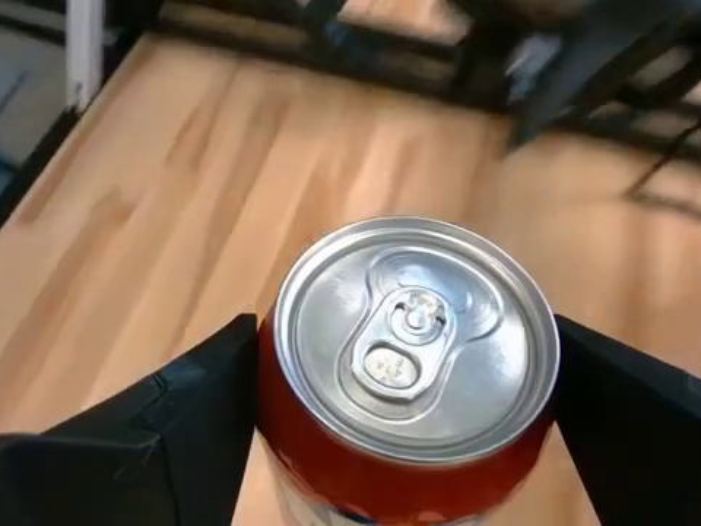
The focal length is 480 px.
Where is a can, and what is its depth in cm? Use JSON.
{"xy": [409, 349], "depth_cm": 8.5}
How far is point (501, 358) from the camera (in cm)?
8.6
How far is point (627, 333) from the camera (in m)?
0.376
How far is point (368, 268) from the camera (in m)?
0.095
